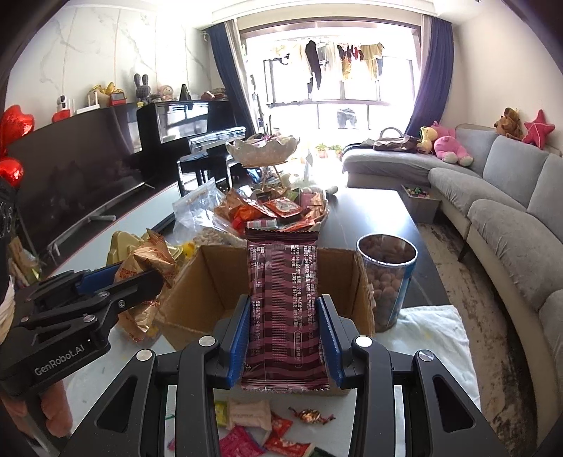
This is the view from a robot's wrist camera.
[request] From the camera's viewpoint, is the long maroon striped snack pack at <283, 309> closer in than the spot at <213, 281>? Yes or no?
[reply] yes
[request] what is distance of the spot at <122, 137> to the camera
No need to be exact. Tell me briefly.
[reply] About 1.23 m.
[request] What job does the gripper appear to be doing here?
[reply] It seems to be moving a packaged snack to or from a cardboard box on the table.
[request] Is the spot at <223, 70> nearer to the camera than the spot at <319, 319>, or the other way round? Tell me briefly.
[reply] Going with the spot at <319, 319>.
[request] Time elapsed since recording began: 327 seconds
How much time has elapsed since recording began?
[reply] 327 seconds
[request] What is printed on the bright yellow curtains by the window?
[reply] The curtains are dark blue, not yellow.
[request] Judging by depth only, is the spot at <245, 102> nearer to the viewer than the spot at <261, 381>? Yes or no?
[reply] no
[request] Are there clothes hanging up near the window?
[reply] Yes, several pieces of clothing are hanging there.
